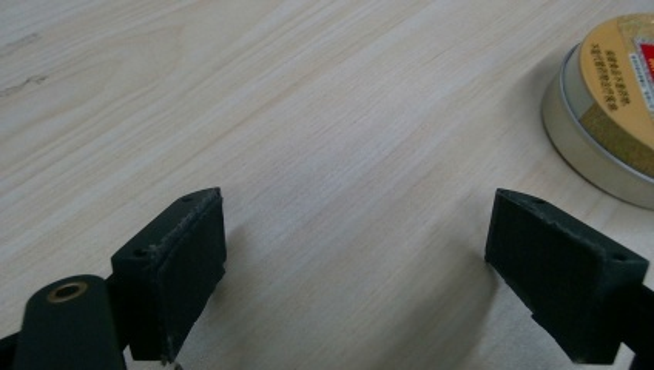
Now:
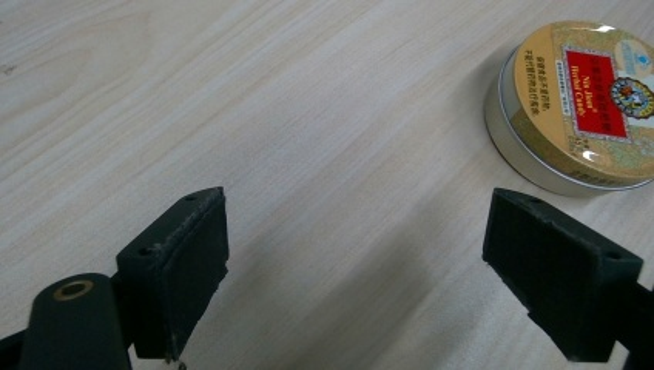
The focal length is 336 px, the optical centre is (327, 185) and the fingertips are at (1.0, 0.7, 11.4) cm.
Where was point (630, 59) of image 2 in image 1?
out of view
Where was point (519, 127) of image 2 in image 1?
[592, 126]
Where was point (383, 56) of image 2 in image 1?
[423, 62]
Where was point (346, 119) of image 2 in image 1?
[385, 125]
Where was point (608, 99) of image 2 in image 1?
out of view
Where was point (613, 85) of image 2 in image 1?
out of view
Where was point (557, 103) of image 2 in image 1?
[638, 98]
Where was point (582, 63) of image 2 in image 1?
out of view
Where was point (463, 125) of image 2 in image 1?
[519, 131]
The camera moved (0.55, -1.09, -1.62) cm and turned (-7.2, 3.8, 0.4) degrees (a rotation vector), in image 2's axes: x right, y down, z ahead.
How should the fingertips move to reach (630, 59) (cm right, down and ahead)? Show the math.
Same point in image 1: out of view, so can't triangulate
Estimated depth ≈ 13.1 cm
Right of the camera = (x − centre x) × depth / focal length = (630 − 327) × 13.1 / 336 = 11.8 cm
Down from the camera = (y − centre y) × depth / focal length = (59 − 185) × 13.1 / 336 = -4.9 cm
From the fingertips = (right, down, depth) − fingertips = (11.8, -4.9, 13.1) − (1.0, 0.7, 11.4) = (10.8, -5.6, 1.7) cm
Between the fingers? no
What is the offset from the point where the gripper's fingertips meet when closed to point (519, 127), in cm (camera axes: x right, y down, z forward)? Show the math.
Same point in image 1: (592, 126)
Lens distortion: small
Corrected for the turn = (592, 126) rotated by (7.2, -3.8, -0.4) degrees = (564, 84)
Parallax in x = 564 − 519 = 45 px
Pixels from centre = 564 − 327 = 237 px
Depth = (focal length × move right − pixels from centre × move ahead) / parallax = (336 × 0.55 − 237 × (-1.62)) / 45 = (184.8 − (-383.94)) / 45 = 568.74 / 45 = 12.6 cm
Right of the camera = (x − centre x) × depth / focal length = (519 − 327) × 12.6 / 336 = 7.2 cm
Down from the camera = (y − centre y) × depth / focal length = (127 − 185) × 12.6 / 336 = -2.2 cm
From the fingertips = (right, down, depth) − fingertips = (7.2, -2.2, 12.6) − (1.0, 0.7, 11.4) = (6.2, -2.9, 1.2) cm
Between the fingers? no
